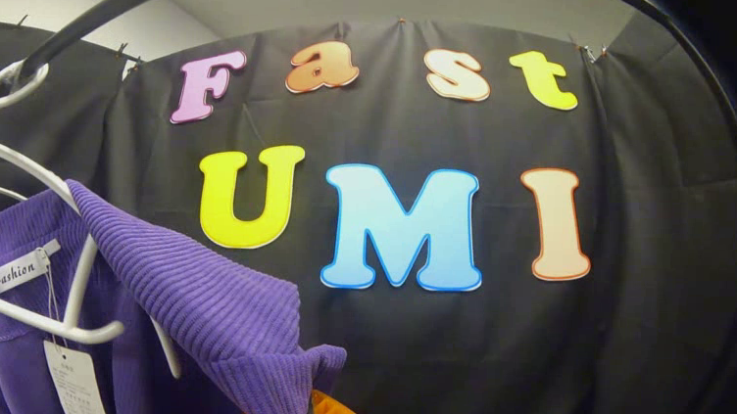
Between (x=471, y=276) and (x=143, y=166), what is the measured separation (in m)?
1.049

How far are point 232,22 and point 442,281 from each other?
2.712 metres

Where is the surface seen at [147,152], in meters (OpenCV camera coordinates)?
(-0.736, -0.247, 0.868)

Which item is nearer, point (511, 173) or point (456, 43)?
point (511, 173)

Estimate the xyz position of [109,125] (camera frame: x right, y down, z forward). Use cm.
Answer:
(-102.0, -44.0, 92.4)

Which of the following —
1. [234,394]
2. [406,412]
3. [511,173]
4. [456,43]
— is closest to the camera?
[234,394]

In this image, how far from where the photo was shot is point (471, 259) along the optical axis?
627 mm

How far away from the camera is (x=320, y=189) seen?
72.5cm

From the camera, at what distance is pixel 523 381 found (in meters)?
0.540

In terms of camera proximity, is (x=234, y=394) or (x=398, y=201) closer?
(x=234, y=394)

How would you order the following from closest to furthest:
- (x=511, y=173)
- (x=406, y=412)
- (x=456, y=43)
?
(x=406, y=412) → (x=511, y=173) → (x=456, y=43)

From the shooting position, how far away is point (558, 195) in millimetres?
651

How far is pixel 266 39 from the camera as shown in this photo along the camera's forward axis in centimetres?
95.8

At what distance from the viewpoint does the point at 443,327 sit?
58.2 centimetres

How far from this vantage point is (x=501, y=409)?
20.52 inches

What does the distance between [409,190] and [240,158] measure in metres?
0.464

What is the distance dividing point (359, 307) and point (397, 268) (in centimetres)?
12.0

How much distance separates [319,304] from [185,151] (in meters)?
0.674

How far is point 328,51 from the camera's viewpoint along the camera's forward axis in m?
0.898

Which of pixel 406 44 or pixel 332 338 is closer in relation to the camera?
pixel 332 338

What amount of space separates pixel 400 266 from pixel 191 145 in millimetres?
736

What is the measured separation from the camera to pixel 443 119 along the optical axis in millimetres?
757

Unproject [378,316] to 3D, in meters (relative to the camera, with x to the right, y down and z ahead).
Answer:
(0.028, 0.248, 0.597)
